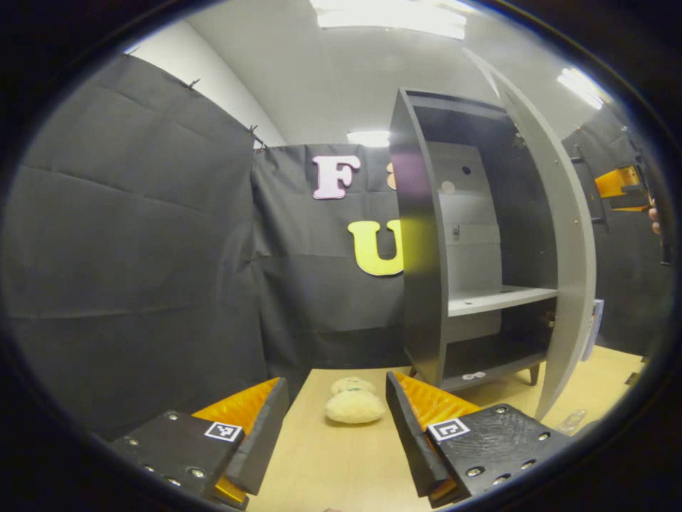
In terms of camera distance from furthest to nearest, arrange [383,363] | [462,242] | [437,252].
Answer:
[383,363]
[462,242]
[437,252]

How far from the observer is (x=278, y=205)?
1.23 m

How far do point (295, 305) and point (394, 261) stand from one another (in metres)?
0.60

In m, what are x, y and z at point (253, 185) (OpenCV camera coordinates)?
(-0.527, -0.486, 1.247)

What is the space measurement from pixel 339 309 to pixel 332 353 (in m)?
0.28

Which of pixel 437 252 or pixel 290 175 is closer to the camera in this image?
pixel 437 252

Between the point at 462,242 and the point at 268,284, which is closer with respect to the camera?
the point at 462,242

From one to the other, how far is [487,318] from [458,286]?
188 mm

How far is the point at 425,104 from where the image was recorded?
0.53 m

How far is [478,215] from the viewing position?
77.7 cm

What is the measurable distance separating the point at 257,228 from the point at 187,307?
0.63 meters

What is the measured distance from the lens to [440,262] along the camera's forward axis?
0.47 metres

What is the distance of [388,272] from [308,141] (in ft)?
9.85

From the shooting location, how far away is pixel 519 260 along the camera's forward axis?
2.072ft

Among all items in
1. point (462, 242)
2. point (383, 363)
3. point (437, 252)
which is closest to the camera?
point (437, 252)

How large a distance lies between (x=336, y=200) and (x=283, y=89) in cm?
203.3

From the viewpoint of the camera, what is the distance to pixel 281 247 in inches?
47.21

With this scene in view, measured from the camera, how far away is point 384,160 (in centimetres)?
138.7

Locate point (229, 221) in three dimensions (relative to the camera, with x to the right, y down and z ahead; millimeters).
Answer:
(-594, -212, 1096)

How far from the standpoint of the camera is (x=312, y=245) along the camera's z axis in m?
1.22

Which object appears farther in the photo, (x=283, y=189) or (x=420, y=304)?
(x=283, y=189)

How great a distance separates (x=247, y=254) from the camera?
116.6 cm

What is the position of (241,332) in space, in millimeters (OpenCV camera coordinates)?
(-503, 440, 1013)
